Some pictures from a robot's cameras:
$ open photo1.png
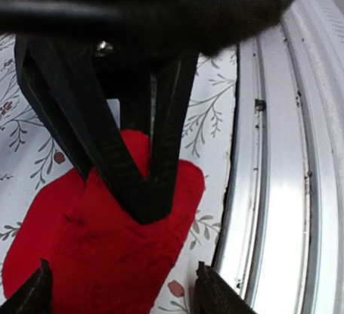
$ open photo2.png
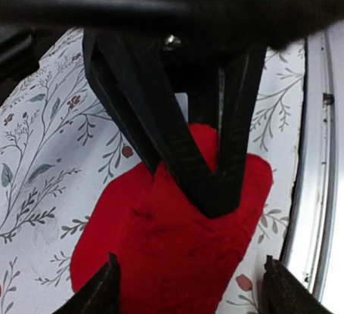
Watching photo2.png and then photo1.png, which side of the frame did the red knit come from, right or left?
right
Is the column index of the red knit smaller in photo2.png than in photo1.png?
no
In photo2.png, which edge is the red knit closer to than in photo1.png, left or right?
right
